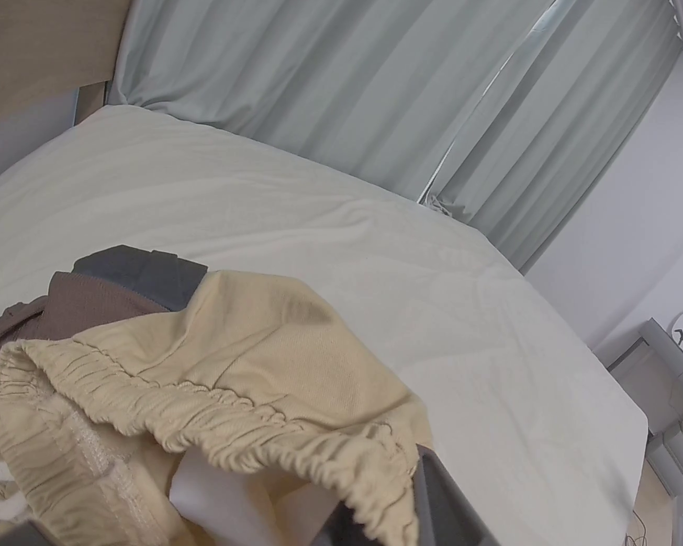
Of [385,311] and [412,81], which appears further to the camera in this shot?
[412,81]

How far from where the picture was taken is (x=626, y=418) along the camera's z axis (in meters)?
0.51

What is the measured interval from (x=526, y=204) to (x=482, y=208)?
1.130ft

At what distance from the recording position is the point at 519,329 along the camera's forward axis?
0.65m

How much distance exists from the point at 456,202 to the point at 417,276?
1.03 meters

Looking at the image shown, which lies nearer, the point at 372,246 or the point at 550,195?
the point at 372,246

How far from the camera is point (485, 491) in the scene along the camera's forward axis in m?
0.23

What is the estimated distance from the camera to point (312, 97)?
980 mm

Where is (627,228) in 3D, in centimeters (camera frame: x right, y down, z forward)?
(207.2, -42.3, 132.6)

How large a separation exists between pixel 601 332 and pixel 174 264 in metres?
2.65

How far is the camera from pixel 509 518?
200mm

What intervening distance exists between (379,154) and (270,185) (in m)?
0.70

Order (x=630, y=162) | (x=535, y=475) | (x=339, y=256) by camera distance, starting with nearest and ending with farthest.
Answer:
(x=535, y=475)
(x=339, y=256)
(x=630, y=162)

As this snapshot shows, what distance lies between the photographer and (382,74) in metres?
0.96

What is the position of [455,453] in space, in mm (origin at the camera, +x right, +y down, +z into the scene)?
(133, 221, 266)

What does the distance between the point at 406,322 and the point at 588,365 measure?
0.87m

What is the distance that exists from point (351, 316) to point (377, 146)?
1004mm

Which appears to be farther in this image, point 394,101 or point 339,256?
point 394,101

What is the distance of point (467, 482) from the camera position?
236 millimetres

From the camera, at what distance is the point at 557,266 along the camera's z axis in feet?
5.81

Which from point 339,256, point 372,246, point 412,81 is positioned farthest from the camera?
point 412,81

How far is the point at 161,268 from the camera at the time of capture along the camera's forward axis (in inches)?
10.25

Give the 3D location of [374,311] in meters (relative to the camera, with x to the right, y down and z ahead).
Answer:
(0.054, 0.063, 0.438)
